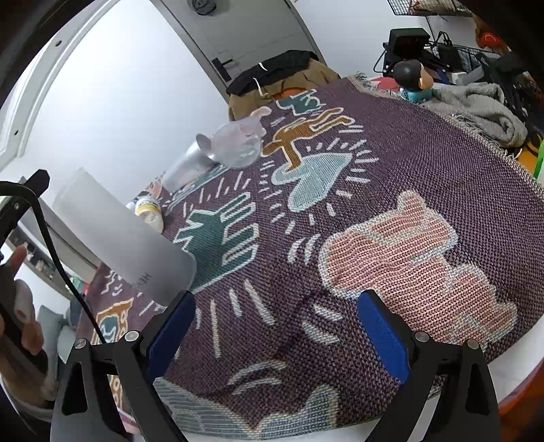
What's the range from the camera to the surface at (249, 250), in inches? Roughly 8.4 in from the viewpoint.
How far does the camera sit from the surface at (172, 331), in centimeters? It's about 8.1 cm away.
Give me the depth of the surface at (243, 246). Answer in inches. About 8.9 in from the camera.
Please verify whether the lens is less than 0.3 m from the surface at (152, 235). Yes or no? yes
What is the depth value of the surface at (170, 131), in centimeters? Looks like 149.5 cm.
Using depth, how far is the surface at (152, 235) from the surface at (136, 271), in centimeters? Approximately 4.4 cm.
